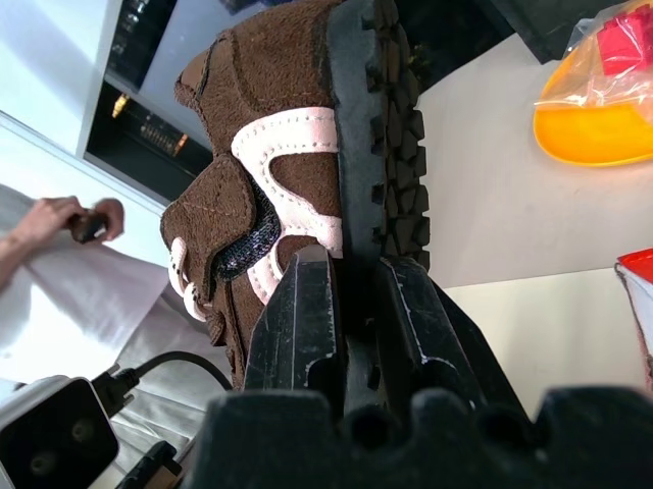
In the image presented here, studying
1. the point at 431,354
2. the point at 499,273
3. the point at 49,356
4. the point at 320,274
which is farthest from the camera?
the point at 49,356

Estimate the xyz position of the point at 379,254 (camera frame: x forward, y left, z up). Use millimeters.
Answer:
(97, -14, -3)

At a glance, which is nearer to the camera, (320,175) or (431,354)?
(431,354)

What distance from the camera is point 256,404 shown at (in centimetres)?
5.7

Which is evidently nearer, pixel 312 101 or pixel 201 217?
pixel 312 101

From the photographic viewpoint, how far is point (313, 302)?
0.233 ft

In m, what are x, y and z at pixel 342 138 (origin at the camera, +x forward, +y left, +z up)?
(0.100, -0.005, 0.026)

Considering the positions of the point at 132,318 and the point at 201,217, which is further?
the point at 132,318

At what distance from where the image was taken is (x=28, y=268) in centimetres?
67.0

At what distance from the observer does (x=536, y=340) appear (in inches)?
11.72

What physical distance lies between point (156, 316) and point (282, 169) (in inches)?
29.61

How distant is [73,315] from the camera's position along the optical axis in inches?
27.35

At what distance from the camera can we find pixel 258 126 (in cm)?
11.4

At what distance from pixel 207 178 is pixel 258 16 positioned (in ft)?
0.170

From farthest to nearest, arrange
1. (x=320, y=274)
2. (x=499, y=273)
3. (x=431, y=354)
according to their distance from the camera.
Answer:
1. (x=499, y=273)
2. (x=320, y=274)
3. (x=431, y=354)

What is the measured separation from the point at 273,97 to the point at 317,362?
0.255 ft

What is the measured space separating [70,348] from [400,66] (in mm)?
783

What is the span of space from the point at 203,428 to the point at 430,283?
49 mm

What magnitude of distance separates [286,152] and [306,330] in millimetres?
61

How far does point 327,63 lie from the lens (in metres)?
0.102

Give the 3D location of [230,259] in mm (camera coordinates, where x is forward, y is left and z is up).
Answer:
(131, 30, -5)

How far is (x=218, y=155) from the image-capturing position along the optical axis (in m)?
0.128

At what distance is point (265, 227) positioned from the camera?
12.0cm
